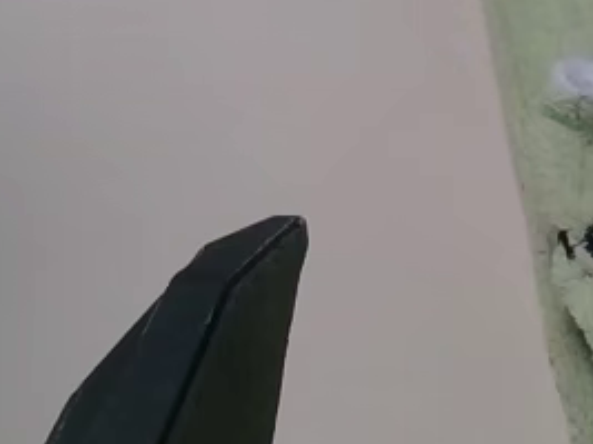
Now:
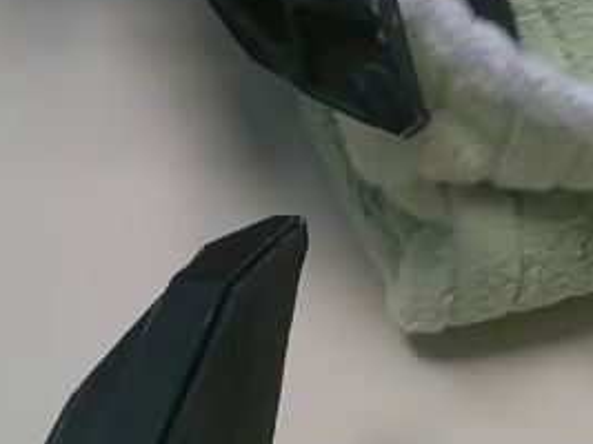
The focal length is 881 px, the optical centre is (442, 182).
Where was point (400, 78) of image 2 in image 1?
moved
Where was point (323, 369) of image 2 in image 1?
out of view
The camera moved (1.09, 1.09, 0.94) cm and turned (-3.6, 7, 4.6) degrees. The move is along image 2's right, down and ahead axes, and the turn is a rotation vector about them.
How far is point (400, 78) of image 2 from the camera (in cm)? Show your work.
In image 1: it moved, so can't triangulate
Depth ≈ 14.0 cm
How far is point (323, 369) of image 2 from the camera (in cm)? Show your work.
In image 1: out of view, so can't triangulate
Depth ≈ 17.0 cm
